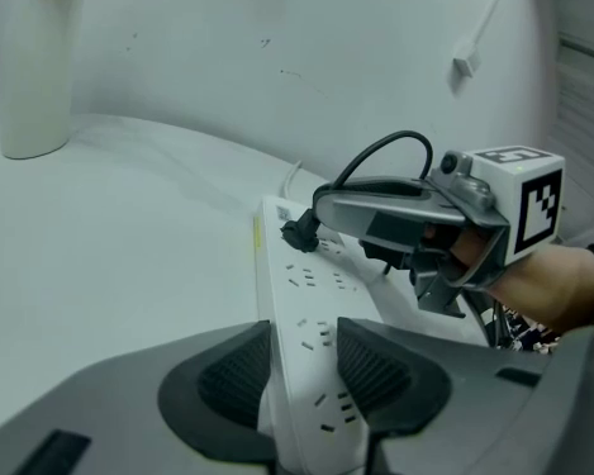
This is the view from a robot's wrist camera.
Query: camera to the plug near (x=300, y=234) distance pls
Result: around 140mm
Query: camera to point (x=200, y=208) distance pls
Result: around 182mm
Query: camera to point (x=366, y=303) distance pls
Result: around 135mm
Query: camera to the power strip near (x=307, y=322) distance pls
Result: around 111mm
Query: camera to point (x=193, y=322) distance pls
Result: around 107mm
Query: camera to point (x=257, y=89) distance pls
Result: around 326mm
